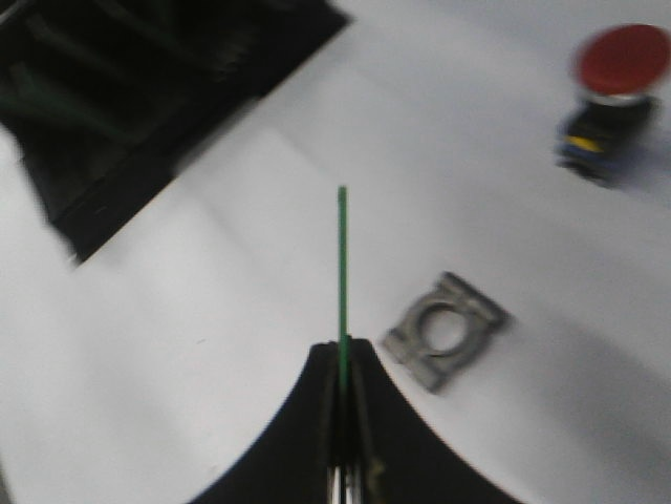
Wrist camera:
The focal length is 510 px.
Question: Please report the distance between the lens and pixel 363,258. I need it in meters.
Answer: 0.305m.

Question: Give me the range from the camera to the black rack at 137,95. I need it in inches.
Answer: I'd estimate 16.2in.

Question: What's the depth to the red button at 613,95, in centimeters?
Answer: It's 22.3cm away.

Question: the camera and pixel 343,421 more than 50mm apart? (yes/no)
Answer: yes

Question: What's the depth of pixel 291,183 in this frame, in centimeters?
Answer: Close to 35.3cm.

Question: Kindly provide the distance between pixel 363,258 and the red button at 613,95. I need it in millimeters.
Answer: I get 150mm.

